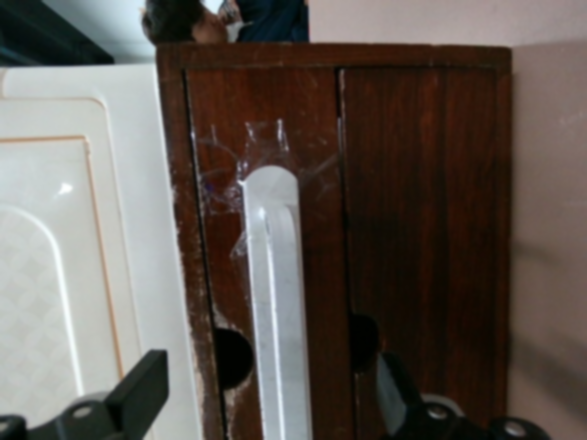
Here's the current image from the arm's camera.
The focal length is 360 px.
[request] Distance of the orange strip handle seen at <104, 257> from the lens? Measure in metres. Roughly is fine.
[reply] 0.19 meters
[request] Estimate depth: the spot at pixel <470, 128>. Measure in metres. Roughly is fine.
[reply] 0.21 meters
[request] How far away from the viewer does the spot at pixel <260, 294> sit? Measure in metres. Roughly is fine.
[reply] 0.20 meters
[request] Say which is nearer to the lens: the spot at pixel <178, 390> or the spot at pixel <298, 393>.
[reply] the spot at pixel <298, 393>
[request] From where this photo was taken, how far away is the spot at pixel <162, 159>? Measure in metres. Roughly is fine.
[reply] 0.19 meters
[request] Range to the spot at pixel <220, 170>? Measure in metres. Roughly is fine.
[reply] 0.19 meters
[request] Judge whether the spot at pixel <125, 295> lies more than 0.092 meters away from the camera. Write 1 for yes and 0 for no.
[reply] 1
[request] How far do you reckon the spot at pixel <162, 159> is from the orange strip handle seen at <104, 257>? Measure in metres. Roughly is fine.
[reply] 0.06 meters
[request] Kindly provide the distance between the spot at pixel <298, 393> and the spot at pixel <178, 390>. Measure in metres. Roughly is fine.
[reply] 0.08 meters
